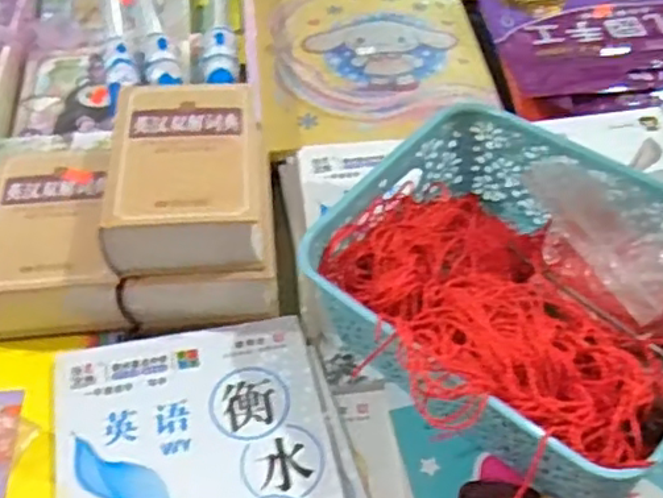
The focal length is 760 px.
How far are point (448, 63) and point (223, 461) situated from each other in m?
0.493

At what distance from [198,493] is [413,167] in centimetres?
28.7

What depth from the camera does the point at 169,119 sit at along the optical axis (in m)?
0.585

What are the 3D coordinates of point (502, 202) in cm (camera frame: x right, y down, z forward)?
(14.5, -4.0, 64.1)

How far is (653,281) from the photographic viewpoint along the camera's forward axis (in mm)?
513

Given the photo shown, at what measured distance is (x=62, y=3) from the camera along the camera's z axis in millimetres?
876

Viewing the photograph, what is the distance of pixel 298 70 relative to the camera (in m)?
0.810

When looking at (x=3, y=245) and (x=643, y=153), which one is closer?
(x=3, y=245)

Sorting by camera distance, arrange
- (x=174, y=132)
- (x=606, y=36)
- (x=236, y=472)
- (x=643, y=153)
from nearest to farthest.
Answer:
(x=236, y=472), (x=174, y=132), (x=643, y=153), (x=606, y=36)

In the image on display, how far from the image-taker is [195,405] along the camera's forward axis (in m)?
0.550

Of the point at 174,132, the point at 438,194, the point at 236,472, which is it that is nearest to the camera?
the point at 236,472

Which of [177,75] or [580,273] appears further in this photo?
[177,75]

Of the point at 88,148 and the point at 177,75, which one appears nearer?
the point at 88,148

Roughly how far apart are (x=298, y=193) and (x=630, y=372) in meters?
0.348

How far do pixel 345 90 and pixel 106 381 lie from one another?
39.4 cm

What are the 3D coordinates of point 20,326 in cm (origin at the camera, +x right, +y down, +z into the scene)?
(-23.4, 5.8, 57.7)

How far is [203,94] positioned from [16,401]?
267 mm

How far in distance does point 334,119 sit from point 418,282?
0.285 m

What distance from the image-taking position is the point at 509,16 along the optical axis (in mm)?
842

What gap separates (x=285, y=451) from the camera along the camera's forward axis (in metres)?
0.530

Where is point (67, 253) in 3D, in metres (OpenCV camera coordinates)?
(-0.197, 0.003, 0.572)

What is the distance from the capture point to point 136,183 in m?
0.537

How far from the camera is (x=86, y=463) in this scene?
518 mm
